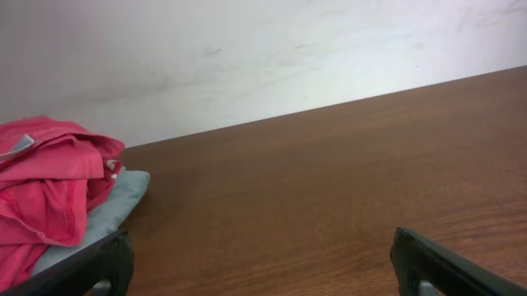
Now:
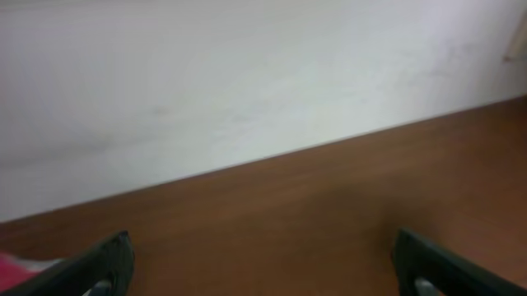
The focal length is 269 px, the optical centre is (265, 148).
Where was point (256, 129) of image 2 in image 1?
[303, 74]
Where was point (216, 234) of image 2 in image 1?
[258, 159]
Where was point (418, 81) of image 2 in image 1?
[490, 21]
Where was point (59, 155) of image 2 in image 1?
[130, 92]
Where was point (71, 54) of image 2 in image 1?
out of view
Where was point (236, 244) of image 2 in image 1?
[278, 166]
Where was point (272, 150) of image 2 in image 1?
[320, 99]
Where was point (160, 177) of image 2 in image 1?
[212, 121]
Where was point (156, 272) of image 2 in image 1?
[200, 183]
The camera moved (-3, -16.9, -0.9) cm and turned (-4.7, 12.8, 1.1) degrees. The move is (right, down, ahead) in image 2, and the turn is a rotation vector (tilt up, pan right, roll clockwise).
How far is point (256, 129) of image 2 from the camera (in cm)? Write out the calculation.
In image 1: (303, 74)
Lens distortion: small
With the camera's turn undone = (303, 74) rotated by (4.7, -12.8, -1.1) degrees = (241, 50)
Parallax in y = 50 − 129 = -79 px
Pixels from centre = 50 − 148 = -98 px
Depth = (focal length × move down − pixels from centre × move ahead) / parallax = (269 × (-16.9) − (-98) × (-0.9)) / (-79) = (-4546.1 − 88.2) / (-79) = -4634.3 / (-79) = 58.7 cm
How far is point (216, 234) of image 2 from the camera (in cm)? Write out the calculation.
In image 1: (258, 159)
Lens distortion: small
With the camera's turn undone = (258, 159) rotated by (4.7, -12.8, -1.1) degrees = (196, 138)
Parallax in y = 138 − 234 = -96 px
Pixels from centre = 138 − 148 = -10 px
Depth = (focal length × move down − pixels from centre × move ahead) / parallax = (269 × (-16.9) − (-10) × (-0.9)) / (-96) = (-4546.1 − 9) / (-96) = -4555.1 / (-96) = 47.4 cm
